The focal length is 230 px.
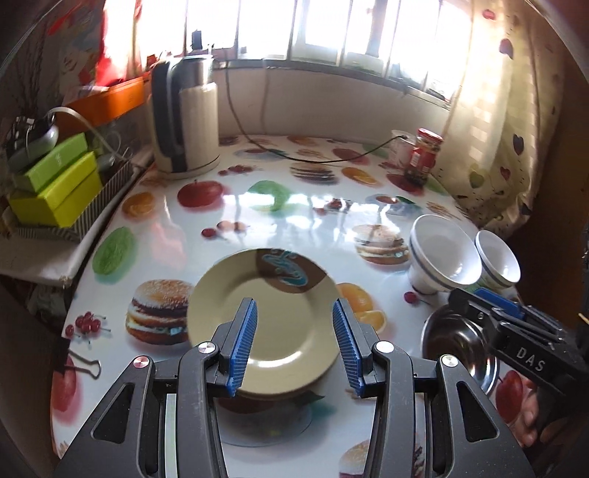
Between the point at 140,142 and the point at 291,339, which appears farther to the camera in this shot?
the point at 140,142

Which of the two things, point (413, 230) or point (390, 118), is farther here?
point (390, 118)

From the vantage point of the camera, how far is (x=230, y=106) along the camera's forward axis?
0.51 metres

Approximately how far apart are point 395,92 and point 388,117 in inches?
3.40

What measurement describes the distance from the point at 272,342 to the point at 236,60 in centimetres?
62.2

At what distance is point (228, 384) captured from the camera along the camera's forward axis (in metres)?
0.07

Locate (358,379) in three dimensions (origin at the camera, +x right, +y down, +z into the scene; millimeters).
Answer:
(22, 44, 64)

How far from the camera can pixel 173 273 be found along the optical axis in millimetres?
249

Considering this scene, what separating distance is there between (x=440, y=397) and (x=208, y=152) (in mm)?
467

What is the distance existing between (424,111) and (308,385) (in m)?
0.78

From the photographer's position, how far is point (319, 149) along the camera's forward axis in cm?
54.1

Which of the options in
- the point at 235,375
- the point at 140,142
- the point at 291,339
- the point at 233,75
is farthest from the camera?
the point at 140,142

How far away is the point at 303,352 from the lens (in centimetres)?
18.4

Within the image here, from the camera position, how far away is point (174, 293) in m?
0.23

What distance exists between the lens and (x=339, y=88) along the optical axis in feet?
1.63

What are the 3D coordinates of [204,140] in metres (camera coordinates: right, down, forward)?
(-0.166, -0.200, 0.369)

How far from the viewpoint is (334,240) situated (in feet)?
1.04
